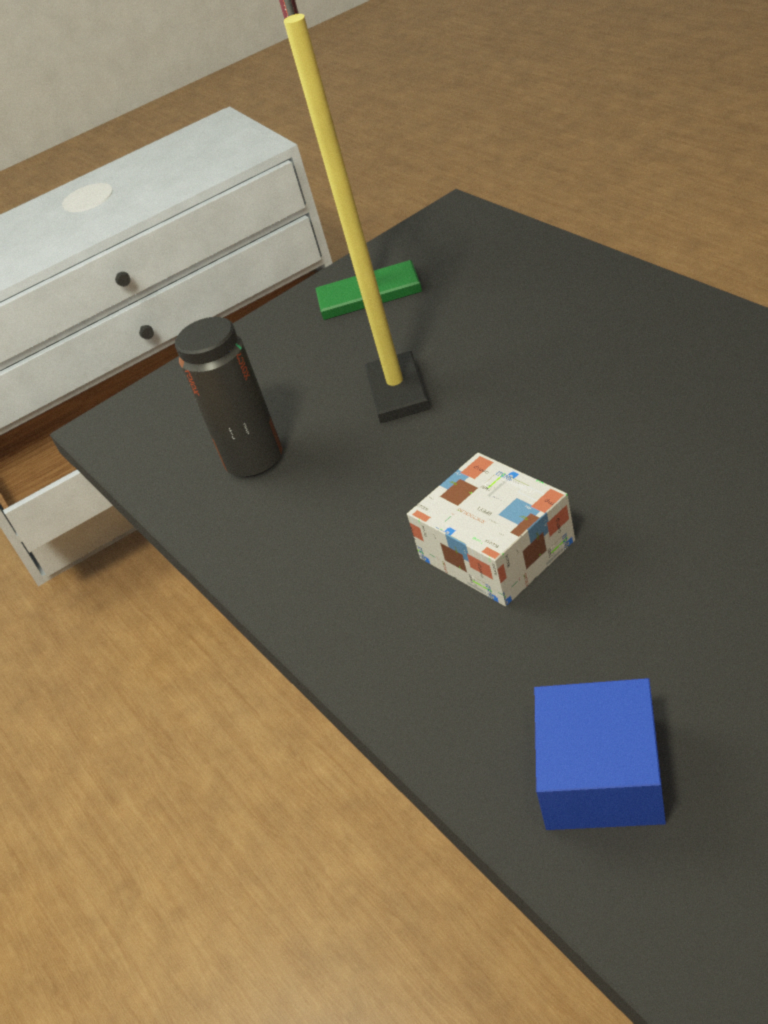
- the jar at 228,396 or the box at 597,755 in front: The box
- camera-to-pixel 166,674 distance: 2.069 metres
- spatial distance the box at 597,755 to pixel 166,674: 1.441 metres
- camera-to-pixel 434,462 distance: 1.063 metres
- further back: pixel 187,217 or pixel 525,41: Pixel 525,41
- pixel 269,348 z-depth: 1.271 metres
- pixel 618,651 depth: 0.855 metres
